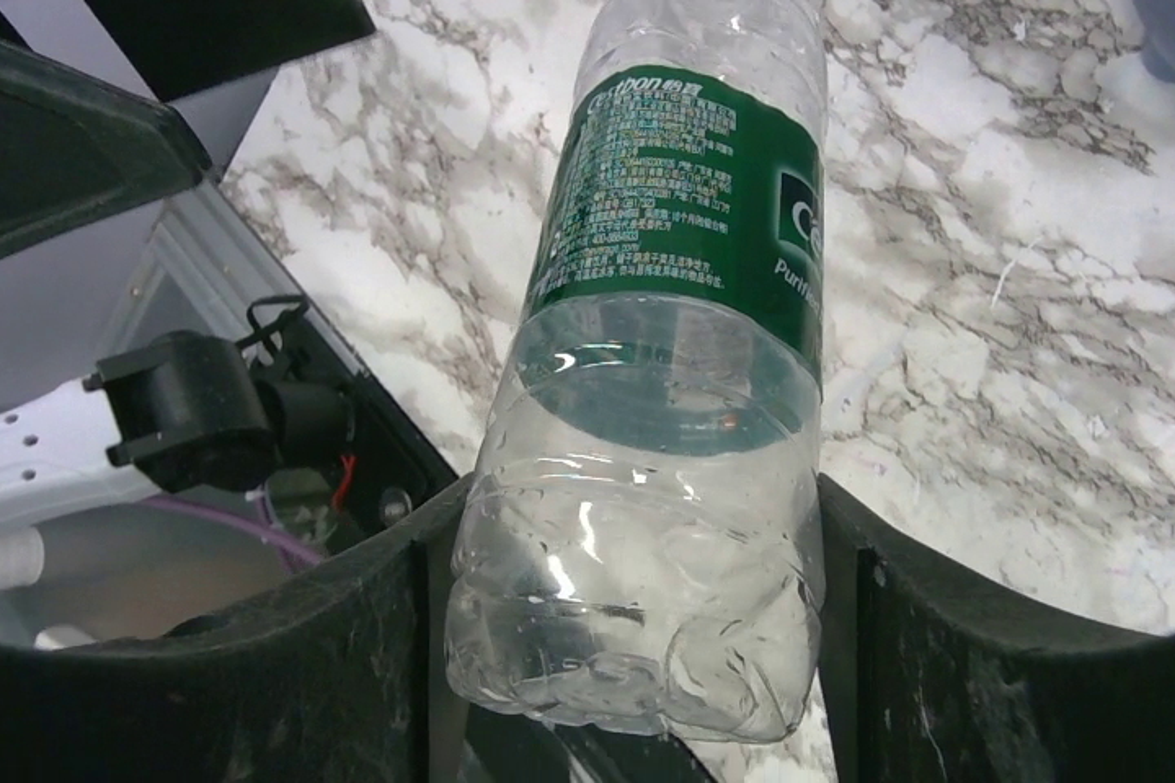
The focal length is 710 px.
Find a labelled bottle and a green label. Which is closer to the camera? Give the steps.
Labelled bottle: at (635, 604), depth ≈ 9.6 cm
Green label: at (684, 207), depth ≈ 12.2 cm
Comparison: 9.6 < 12.2
Answer: labelled bottle
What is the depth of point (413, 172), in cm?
50.0
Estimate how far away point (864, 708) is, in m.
0.096
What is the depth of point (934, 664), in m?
0.070
